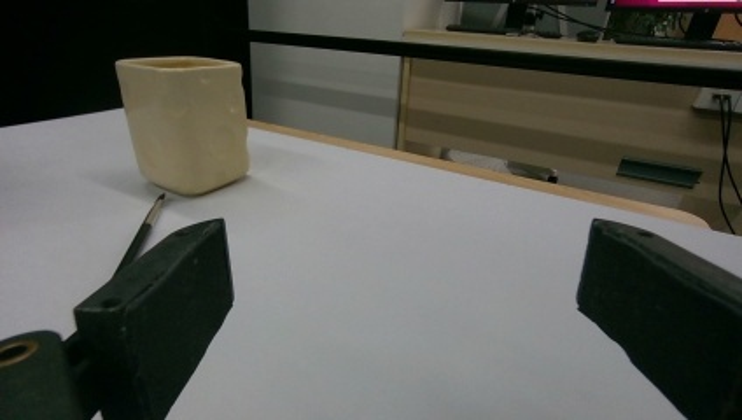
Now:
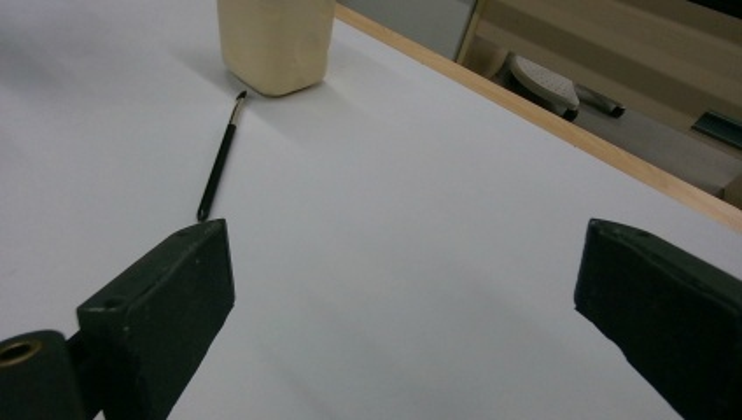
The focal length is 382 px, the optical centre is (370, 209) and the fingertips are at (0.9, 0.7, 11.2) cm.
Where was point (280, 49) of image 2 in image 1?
[193, 144]
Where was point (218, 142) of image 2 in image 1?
[129, 241]
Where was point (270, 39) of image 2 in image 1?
[180, 135]
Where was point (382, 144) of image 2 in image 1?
[317, 215]
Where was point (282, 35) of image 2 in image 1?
[192, 130]
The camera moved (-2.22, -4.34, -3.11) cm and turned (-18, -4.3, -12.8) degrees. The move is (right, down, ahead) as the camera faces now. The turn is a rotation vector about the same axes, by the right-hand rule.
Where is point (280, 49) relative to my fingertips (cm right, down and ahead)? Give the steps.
Match in image 1: (193, 144)
Lens distortion: small
With the camera's turn undone = (193, 144) rotated by (18, 4.3, 12.8) degrees = (241, -26)
Disparity in y = -26 - 49 = -75 px
Pixels from centre = -26 - 209 = -235 px
Depth = (focal length · move down - pixels from centre · move ahead) / disparity = (382 · (-4.34) - (-235) · (-3.11)) / (-75) = (-1657.88 - 730.85) / (-75) = -2388.73 / (-75) = 31.8 cm
Right of the camera = (x - centre x) · depth / focal length = (280 - 370) · 31.8 / 382 = -7.5 cm
Down from the camera = (y - centre y) · depth / focal length = (49 - 209) · 31.8 / 382 = -13.3 cm
From the fingertips = (right, down, depth) - fingertips = (-7.5, -13.3, 31.8) - (0.9, 0.7, 11.2) = (-8.4, -14.0, 20.6) cm
Is that point where the fingertips would close? no
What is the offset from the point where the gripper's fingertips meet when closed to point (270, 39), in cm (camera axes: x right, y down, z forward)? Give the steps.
Match in image 1: (180, 135)
Lens distortion: small
With the camera's turn undone = (180, 135) rotated by (18, 4.3, 12.8) degrees = (228, -40)
Disparity in y = -40 - 39 = -79 px
Pixels from centre = -40 - 209 = -249 px
Depth = (focal length · move down - pixels from centre · move ahead) / disparity = (382 · (-4.34) - (-249) · (-3.11)) / (-79) = (-1657.88 - 774.39) / (-79) = -2432.27 / (-79) = 30.8 cm
Right of the camera = (x - centre x) · depth / focal length = (270 - 370) · 30.8 / 382 = -8.1 cm
Down from the camera = (y - centre y) · depth / focal length = (39 - 209) · 30.8 / 382 = -13.7 cm
From the fingertips = (right, down, depth) - fingertips = (-8.1, -13.7, 30.8) - (0.9, 0.7, 11.2) = (-9.0, -14.4, 19.6) cm
Is that point where the fingertips would close? no
